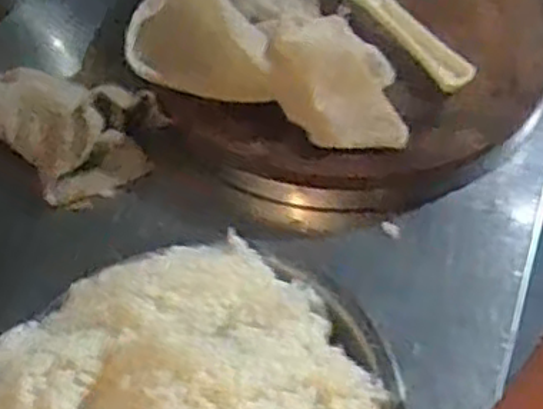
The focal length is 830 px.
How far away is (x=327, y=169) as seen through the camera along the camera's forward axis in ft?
2.040

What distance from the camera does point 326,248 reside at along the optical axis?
2.055 feet

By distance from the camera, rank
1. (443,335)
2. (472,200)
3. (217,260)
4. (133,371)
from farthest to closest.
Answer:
(472,200)
(443,335)
(217,260)
(133,371)

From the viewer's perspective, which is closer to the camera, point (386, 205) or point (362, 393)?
point (362, 393)

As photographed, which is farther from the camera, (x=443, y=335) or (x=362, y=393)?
(x=443, y=335)

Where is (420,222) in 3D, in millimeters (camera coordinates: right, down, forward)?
(115, 14, 640)

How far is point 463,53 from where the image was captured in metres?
0.670

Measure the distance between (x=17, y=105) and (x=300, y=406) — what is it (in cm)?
33.9

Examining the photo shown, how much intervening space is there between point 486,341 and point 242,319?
0.676ft

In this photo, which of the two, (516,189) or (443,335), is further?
(516,189)

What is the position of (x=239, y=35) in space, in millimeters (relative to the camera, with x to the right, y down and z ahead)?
(-24, -128, 623)

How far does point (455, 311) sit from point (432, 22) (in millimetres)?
237

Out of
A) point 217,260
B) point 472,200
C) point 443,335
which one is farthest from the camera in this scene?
point 472,200

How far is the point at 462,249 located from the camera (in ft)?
2.055

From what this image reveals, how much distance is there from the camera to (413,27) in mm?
660

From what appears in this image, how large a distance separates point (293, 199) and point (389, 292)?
9.9 centimetres

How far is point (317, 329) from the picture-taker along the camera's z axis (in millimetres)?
481

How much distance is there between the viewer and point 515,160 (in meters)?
0.658

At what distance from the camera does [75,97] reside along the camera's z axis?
0.660m

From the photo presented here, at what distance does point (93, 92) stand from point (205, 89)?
88mm

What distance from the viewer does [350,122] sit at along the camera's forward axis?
0.613 meters

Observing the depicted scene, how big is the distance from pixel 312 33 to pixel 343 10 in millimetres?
48

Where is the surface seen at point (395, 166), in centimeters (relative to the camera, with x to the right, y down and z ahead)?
(9.2, -2.8, 61.8)
